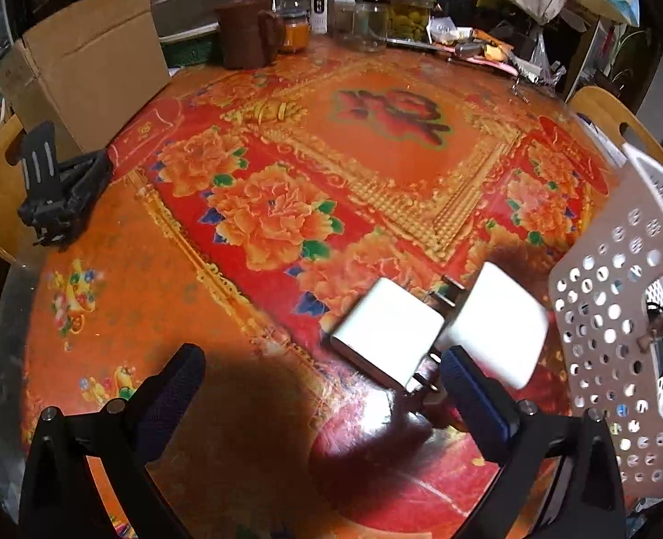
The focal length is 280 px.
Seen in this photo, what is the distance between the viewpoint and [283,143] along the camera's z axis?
234 millimetres

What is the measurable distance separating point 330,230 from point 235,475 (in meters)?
0.167

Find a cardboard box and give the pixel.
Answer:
[88, 60]

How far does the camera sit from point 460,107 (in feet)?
0.947

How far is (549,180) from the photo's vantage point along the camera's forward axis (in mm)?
235

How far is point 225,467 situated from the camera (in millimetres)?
117

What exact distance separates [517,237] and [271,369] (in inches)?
8.30

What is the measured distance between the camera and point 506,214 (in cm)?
20.5

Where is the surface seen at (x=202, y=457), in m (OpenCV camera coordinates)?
(-0.072, 0.107, 0.119)

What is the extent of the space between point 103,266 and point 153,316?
75 mm

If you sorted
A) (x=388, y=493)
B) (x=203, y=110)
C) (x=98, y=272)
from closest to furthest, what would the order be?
(x=388, y=493), (x=98, y=272), (x=203, y=110)

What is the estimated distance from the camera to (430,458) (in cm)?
12.3

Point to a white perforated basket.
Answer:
(612, 323)

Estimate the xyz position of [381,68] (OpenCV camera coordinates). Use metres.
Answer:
(0.077, -0.298, 0.332)

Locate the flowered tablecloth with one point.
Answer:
[284, 170]

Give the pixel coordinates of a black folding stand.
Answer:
(58, 188)

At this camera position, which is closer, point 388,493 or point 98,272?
point 388,493

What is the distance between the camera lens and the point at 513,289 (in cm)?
13.2

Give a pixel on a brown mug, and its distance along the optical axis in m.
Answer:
(244, 33), 0.272 m

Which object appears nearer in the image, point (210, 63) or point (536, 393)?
point (536, 393)

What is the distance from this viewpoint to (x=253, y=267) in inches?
6.91

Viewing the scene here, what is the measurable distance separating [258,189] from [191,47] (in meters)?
0.392
